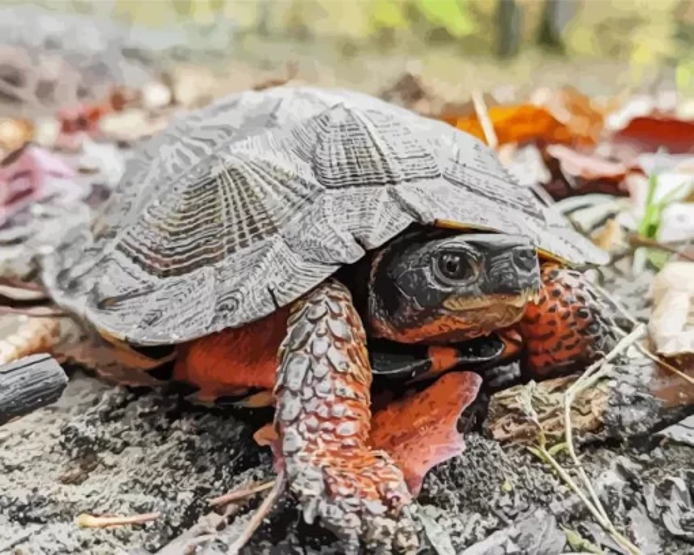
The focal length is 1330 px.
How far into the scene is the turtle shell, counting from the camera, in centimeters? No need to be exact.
Roughly 35 cm from the viewpoint.
